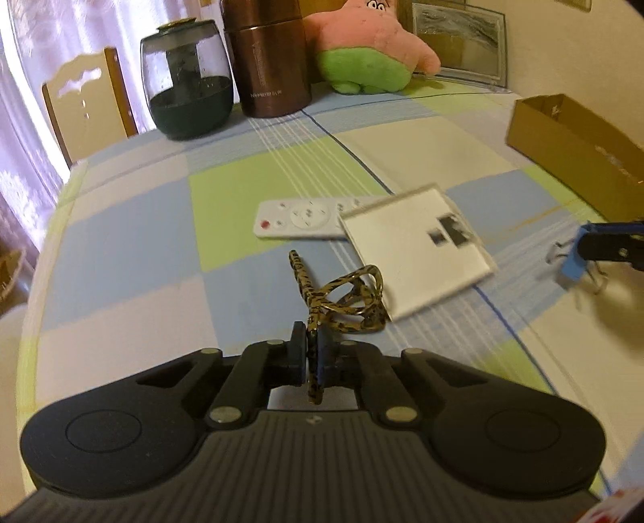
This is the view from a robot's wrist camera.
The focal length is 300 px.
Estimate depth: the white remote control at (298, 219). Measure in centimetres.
Roughly 23.1 cm from the viewpoint.
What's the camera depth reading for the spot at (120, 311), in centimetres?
Approximately 19.4 cm.
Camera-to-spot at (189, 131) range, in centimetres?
Looks like 35.6 cm.
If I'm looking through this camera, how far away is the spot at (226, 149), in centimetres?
Close to 33.8 cm.
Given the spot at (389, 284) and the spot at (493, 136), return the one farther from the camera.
The spot at (493, 136) is more distant.
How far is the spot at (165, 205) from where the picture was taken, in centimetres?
About 27.4 cm from the camera.
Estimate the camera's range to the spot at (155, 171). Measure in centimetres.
Roughly 32.4 cm.
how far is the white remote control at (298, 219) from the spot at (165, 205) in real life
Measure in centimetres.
I'd say 14.6 cm.
